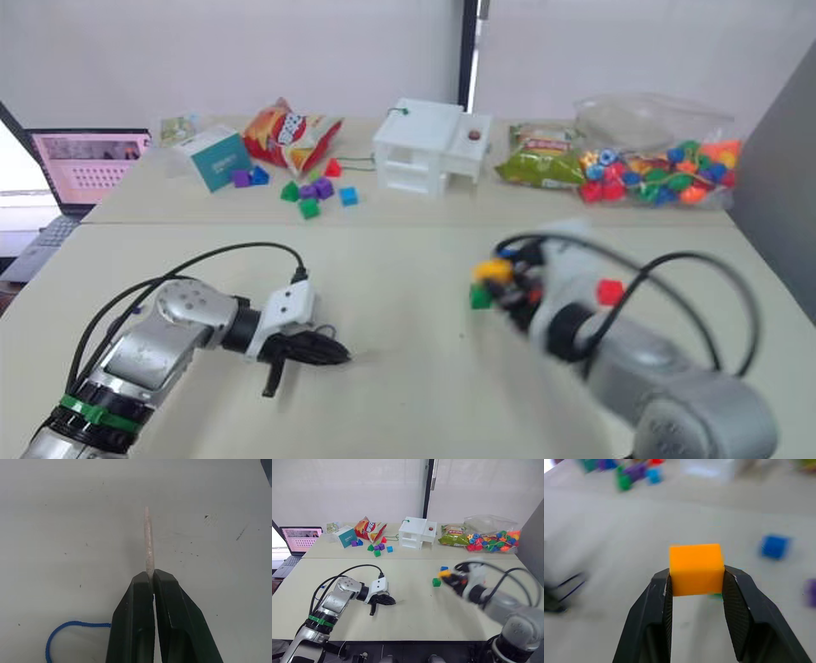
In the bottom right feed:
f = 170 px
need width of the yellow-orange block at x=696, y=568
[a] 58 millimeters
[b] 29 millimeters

b

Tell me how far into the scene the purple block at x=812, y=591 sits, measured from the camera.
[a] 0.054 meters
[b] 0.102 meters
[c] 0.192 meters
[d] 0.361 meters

c

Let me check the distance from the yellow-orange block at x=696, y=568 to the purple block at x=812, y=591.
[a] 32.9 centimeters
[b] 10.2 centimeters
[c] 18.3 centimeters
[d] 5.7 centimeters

c

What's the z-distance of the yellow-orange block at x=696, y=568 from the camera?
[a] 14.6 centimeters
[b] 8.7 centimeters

b

